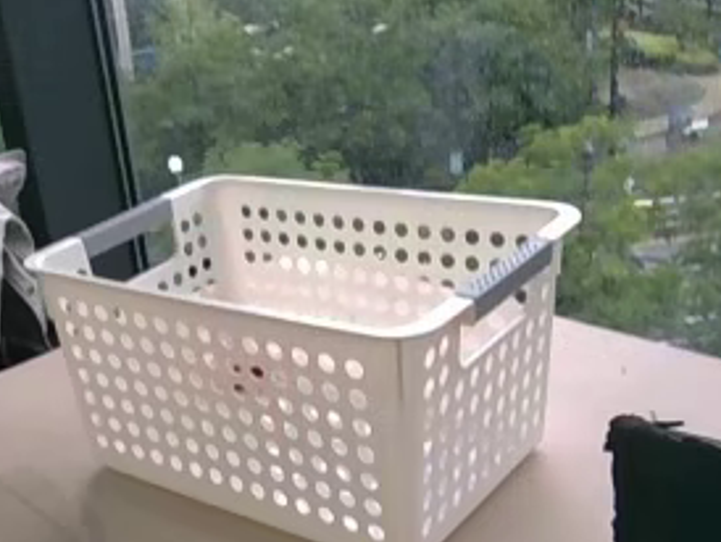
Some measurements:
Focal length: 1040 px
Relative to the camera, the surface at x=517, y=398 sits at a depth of 0.497 m.
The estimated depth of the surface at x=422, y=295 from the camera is 0.562 m.
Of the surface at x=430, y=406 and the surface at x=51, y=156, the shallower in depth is the surface at x=430, y=406.
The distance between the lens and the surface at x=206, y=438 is 0.493 m.
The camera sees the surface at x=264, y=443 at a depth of 0.469 m.
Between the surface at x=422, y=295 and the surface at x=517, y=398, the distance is 0.088 m.
